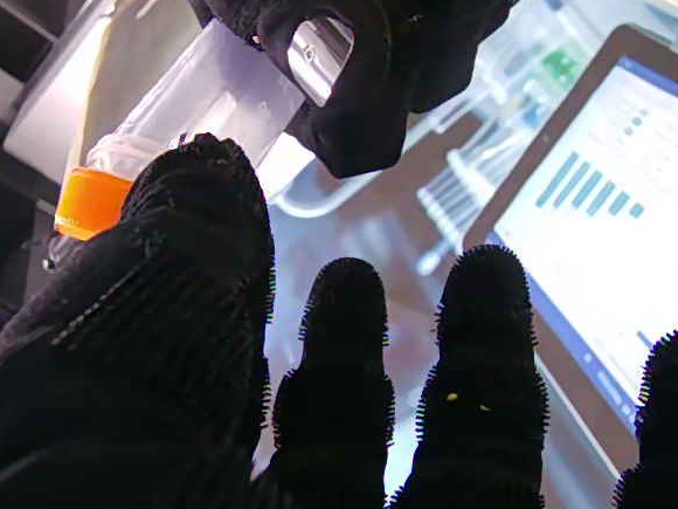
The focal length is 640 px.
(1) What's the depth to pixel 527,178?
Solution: 0.862 meters
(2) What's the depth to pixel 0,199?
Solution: 2.879 meters
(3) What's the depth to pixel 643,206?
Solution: 0.741 meters
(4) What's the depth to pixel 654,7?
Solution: 0.874 meters
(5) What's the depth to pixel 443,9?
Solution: 0.152 meters
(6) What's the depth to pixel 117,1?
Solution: 2.428 meters
